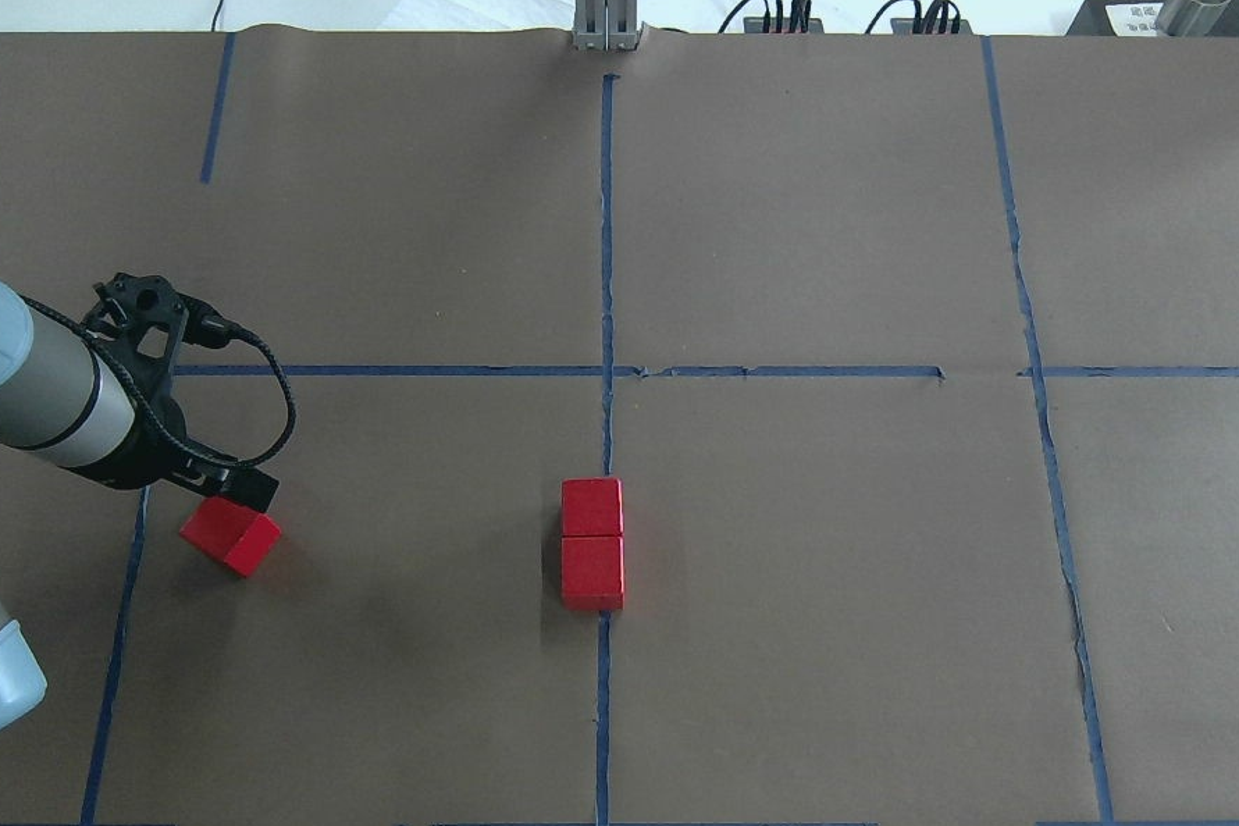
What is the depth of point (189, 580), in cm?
82.4
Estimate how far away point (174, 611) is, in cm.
81.9
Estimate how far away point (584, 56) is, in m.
1.023
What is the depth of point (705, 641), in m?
0.807
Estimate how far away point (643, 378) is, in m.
0.895
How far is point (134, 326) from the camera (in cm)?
62.4
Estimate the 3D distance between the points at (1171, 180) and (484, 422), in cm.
72.7
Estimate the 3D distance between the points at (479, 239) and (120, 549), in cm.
42.8
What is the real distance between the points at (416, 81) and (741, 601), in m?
0.642
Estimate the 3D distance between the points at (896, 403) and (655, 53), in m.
0.460
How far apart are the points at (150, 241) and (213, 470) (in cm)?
39.1
